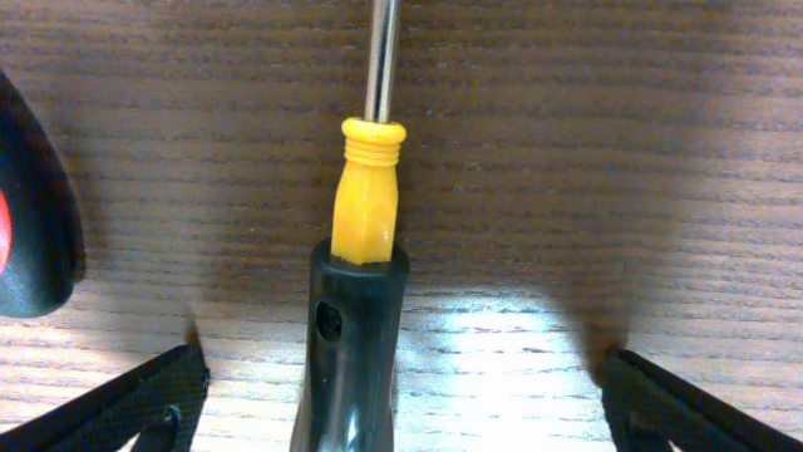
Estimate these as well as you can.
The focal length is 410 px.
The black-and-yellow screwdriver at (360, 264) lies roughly 0.038 m from the fingertips.
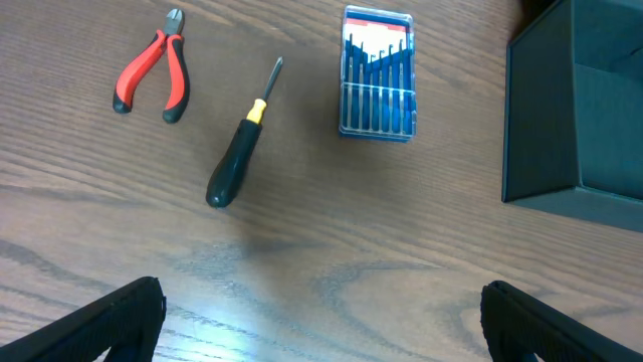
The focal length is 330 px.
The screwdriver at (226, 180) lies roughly 0.185 m from the fingertips.
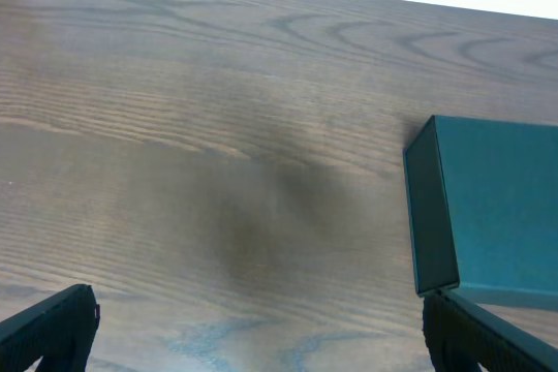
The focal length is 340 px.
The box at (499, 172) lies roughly 0.334 m from the fingertips.
